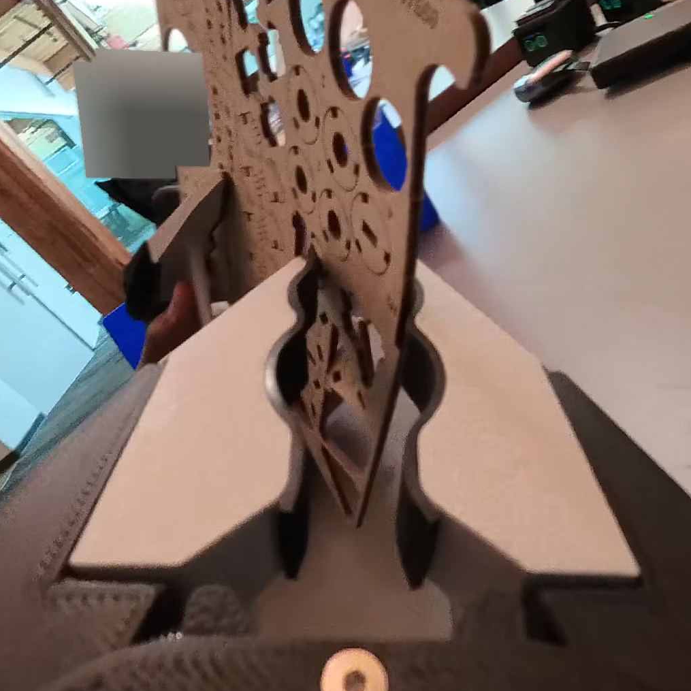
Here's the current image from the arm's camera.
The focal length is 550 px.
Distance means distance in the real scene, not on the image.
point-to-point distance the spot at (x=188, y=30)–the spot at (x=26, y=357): 507.1 cm
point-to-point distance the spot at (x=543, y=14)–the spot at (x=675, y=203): 38.6 cm
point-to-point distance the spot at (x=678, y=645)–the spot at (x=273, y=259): 15.0 cm
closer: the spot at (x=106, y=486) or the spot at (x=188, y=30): the spot at (x=106, y=486)
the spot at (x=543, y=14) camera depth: 53.8 cm
